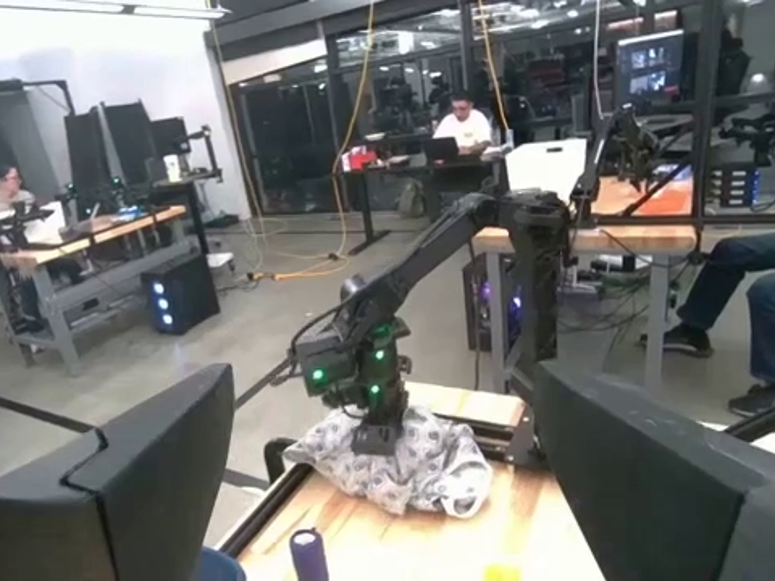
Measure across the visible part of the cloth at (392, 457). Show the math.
Real span ~ 15.9 cm
Endpoints: (373, 502), (415, 406)
Span in the image = sqrt((415 - 373)**2 + (502 - 406)**2) = 105 px
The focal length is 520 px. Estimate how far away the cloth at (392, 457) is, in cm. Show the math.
Distance from the camera = focal length * real span / span in the image = 520 * 15.9 / 105 = 78.7 cm
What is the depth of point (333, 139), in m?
5.25
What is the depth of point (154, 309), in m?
3.83
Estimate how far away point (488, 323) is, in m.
2.87
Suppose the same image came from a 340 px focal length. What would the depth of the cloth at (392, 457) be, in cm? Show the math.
Distance from the camera = focal length * real span / span in the image = 340 * 15.9 / 105 = 51.5 cm
